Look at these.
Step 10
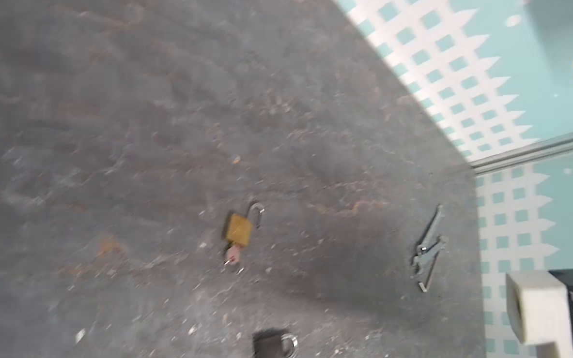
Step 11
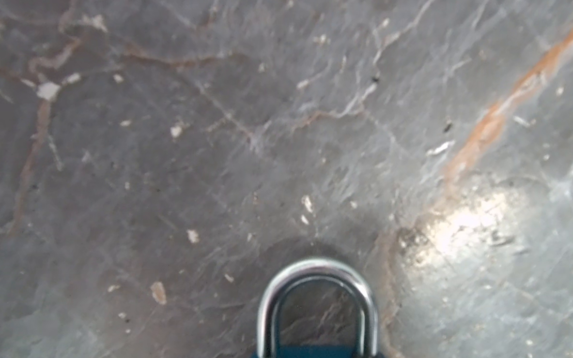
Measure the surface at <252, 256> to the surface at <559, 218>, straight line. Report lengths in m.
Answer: 0.082
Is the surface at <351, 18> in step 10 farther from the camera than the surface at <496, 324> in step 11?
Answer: yes
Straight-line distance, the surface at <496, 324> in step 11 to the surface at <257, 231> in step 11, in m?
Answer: 0.072
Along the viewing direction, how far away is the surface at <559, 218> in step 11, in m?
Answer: 0.079
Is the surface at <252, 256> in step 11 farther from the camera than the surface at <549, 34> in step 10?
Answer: no
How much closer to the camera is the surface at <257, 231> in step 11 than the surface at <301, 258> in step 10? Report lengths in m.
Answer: 0.288
